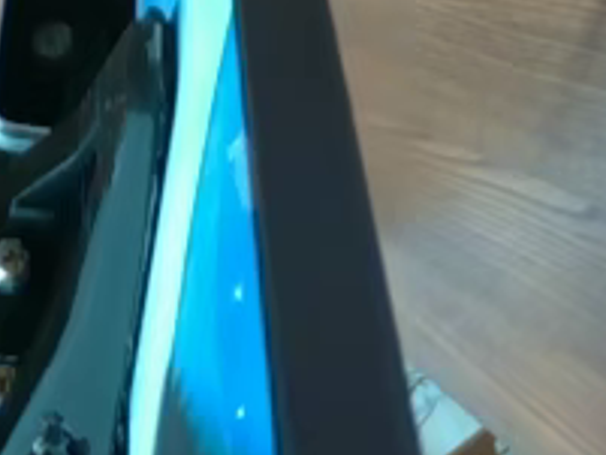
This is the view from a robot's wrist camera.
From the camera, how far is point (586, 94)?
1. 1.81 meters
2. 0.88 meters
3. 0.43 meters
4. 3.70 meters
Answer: 3
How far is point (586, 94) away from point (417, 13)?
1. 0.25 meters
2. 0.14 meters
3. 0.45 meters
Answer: 2
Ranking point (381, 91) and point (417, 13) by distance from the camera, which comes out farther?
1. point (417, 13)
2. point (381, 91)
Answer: 2
